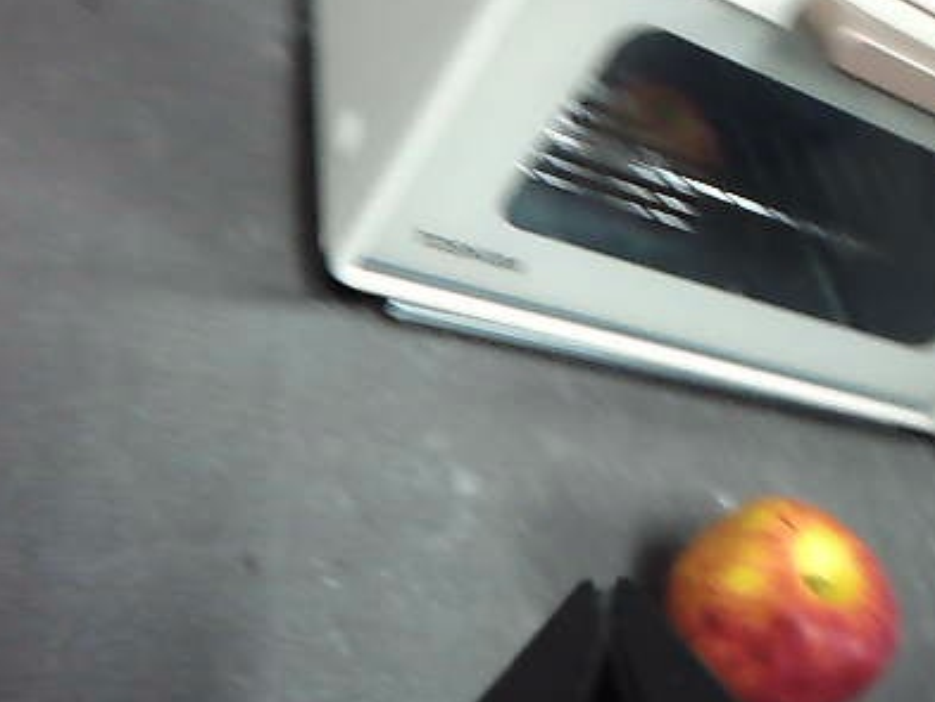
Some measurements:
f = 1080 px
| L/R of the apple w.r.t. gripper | Right. |
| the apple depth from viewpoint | 34.6 cm. |
